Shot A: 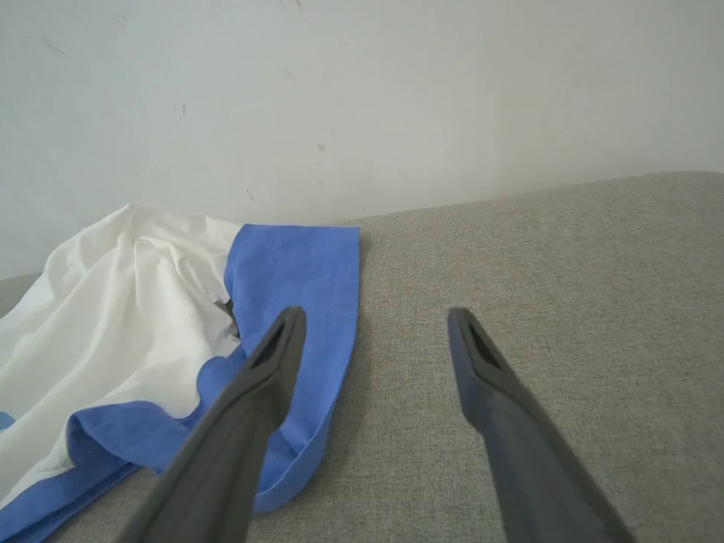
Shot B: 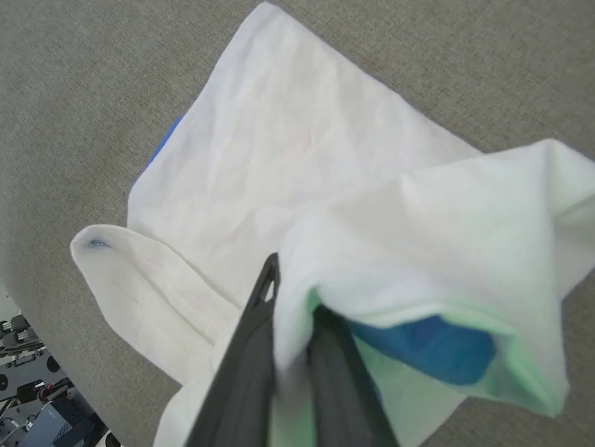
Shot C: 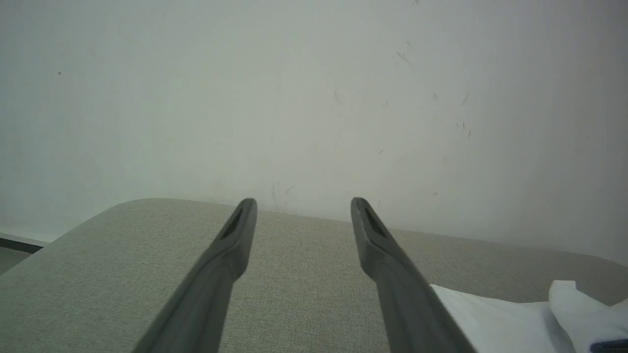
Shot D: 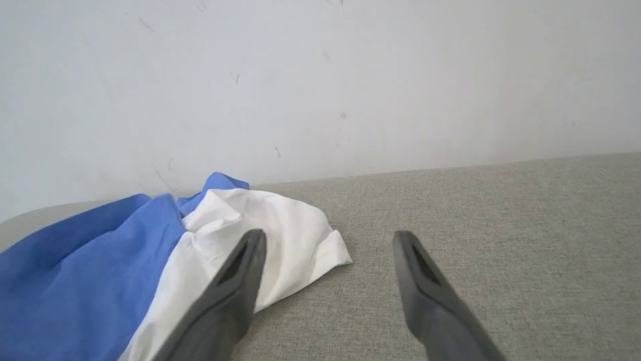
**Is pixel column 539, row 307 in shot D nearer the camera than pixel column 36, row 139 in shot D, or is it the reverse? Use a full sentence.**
Of pixel column 539, row 307 in shot D and pixel column 36, row 139 in shot D, the one in front from the camera's view is pixel column 539, row 307 in shot D.

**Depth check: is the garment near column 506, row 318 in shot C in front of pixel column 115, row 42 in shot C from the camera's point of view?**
Yes.

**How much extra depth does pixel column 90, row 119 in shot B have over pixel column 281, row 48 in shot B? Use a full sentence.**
The camera's distance to pixel column 90, row 119 in shot B is greater than its distance to pixel column 281, row 48 in shot B by 27mm.

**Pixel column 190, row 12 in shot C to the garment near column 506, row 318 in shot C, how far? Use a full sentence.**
In the real scene, pixel column 190, row 12 in shot C and the garment near column 506, row 318 in shot C are separated by 709mm, point to point.

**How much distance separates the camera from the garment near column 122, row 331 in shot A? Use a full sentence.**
The garment near column 122, row 331 in shot A appears at a camera distance of 274mm.

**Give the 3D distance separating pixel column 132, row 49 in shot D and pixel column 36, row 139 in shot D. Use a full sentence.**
The Euclidean distance from pixel column 132, row 49 in shot D to pixel column 36, row 139 in shot D measures 353mm.

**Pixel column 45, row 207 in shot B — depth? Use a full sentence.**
Relative to the camera, pixel column 45, row 207 in shot B sits at a depth of 205mm.

